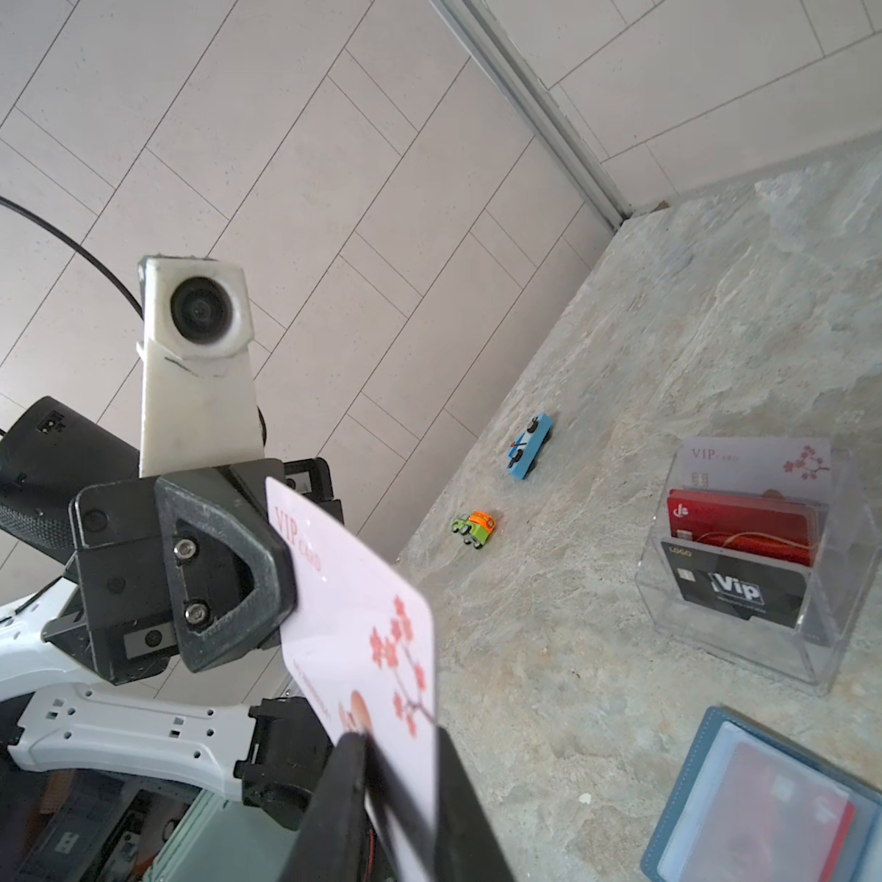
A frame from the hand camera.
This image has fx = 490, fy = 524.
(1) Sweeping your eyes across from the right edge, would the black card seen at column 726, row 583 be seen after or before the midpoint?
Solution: before
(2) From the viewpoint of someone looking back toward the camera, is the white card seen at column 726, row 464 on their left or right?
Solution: left
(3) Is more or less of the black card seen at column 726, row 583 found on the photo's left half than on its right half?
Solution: less
